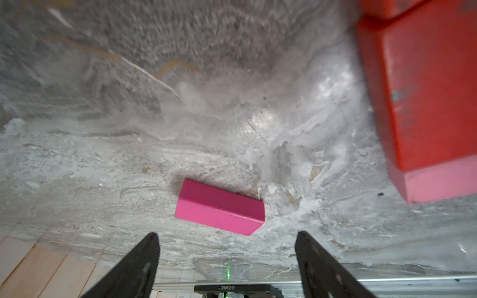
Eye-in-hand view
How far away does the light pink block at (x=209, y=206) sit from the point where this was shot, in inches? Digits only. 4.2
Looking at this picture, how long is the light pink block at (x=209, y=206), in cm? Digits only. 5.8
